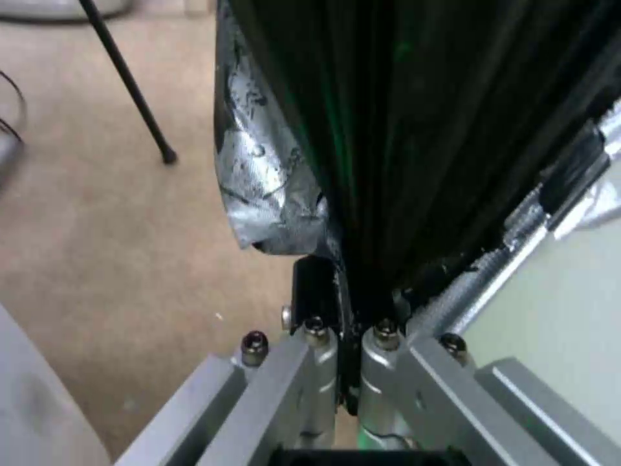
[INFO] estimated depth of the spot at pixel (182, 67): 104.0 cm
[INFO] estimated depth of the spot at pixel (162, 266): 56.3 cm
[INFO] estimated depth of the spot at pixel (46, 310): 48.1 cm
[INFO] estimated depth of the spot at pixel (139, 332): 48.1 cm
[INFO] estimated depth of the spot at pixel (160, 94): 91.8 cm
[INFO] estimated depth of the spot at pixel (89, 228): 58.7 cm
